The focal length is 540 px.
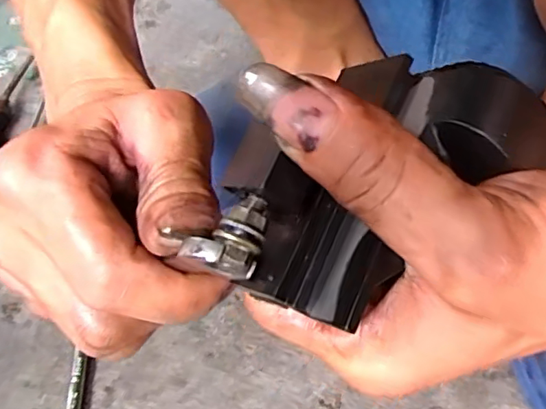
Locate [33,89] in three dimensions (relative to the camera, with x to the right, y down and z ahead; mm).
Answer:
(-237, -118, 558)

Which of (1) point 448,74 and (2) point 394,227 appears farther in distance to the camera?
(1) point 448,74

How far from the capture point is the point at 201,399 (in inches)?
13.39

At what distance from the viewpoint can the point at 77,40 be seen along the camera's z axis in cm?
24.1

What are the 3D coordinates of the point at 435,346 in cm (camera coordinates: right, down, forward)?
(4.4, 3.8, 14.3)

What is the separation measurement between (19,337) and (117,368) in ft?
0.254

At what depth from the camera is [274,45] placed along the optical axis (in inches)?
12.54

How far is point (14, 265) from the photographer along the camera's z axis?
0.590 feet

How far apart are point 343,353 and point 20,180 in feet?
0.347

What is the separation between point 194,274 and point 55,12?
0.500 ft

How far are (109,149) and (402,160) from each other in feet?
0.330

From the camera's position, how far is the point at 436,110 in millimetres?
146

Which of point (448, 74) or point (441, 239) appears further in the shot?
point (448, 74)

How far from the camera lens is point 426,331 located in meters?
0.143

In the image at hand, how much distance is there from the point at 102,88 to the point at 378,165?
0.148 metres

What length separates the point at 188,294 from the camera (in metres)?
0.169

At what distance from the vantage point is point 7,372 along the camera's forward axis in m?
0.371

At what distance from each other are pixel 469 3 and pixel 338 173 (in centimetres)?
15.7

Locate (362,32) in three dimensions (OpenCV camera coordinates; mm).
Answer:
(58, -109, 326)

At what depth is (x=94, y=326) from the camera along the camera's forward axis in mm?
173
